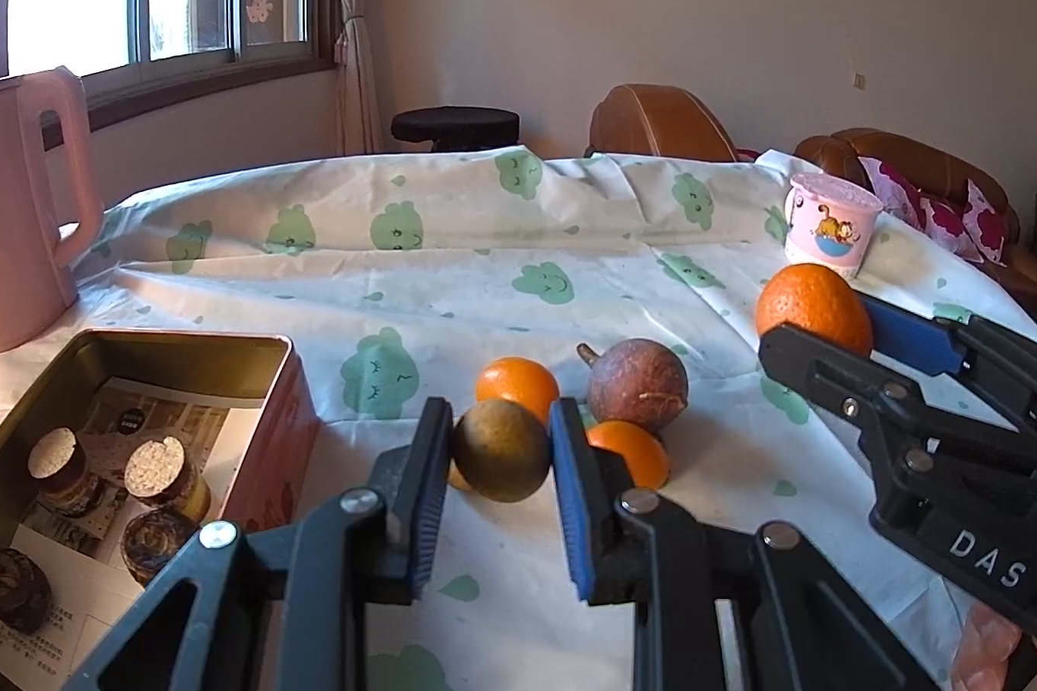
1. Does the brown-green fruit located at <498, 445> stretch wider than 60 millimeters? Answer yes or no.
no
2. what is distance of the pink cup to the camera
Give it in millimeters. Reply in plain English.
The pink cup is at a depth of 346 millimeters.
3. Estimate the distance from the camera to the brown-green fruit located at <498, 445>. Give it in millimeters. Reply in plain English.
The distance from the camera to the brown-green fruit located at <498, 445> is 106 millimeters.
